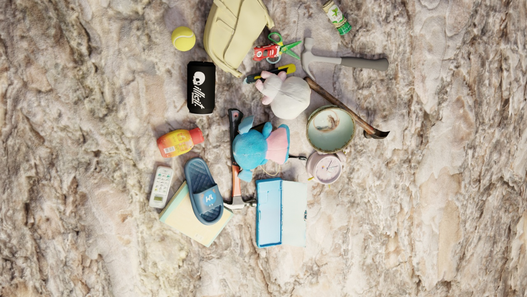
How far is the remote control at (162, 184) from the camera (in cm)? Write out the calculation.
Edge pixels: (165, 166), (156, 207)
Actual size parallel to the image plane ≈ 13.1 cm
Apparent size = √((165 − 156)² + (207 − 166)²) = 42 px
Focal length ≈ 380 px
Depth = focal length × actual size / apparent size = 380 × 13.1 / 42 = 118.5 cm
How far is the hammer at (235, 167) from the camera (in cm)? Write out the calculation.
Edge pixels: (240, 110), (240, 209)
Actual size parallel to the image plane ≈ 31.5 cm
Apparent size = 209 − 110 = 99 px
Depth = focal length × actual size / apparent size = 380 × 31.5 / 99 = 120.9 cm
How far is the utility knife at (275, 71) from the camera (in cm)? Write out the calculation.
Edge pixels: (243, 81), (295, 66)
Actual size parallel to the image plane ≈ 16.7 cm
Apparent size = √((295 − 243)² + (81 − 66)²) = 54 px
Depth = focal length × actual size / apparent size = 380 × 16.7 / 54 = 117.5 cm
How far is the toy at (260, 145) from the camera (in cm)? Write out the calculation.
Edge pixels: (250, 115), (250, 181)
Actual size parallel to the image plane ≈ 20.2 cm
Apparent size = 181 − 115 = 66 px
Depth = focal length × actual size / apparent size = 380 × 20.2 / 66 = 116.3 cm
